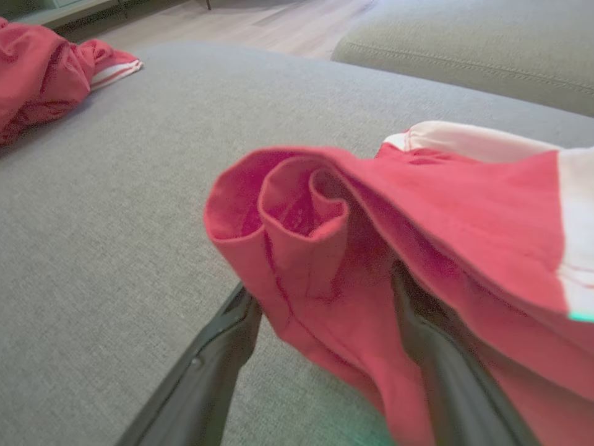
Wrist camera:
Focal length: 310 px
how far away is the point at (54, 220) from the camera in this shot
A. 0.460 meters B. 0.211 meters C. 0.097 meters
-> B
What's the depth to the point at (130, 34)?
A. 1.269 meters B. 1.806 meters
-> B
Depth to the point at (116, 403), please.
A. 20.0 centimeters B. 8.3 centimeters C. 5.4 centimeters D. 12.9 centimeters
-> D
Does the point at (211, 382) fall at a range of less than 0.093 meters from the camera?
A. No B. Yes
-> B
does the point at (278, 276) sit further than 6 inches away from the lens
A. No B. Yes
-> A
